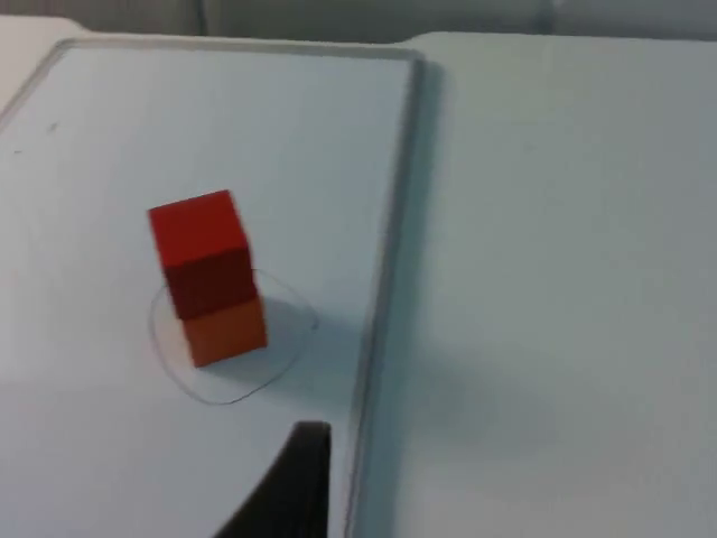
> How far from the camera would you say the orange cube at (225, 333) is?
around 43.4 cm
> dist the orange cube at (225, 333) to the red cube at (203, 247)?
around 7.2 cm
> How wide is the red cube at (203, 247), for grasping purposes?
around 4.8 cm
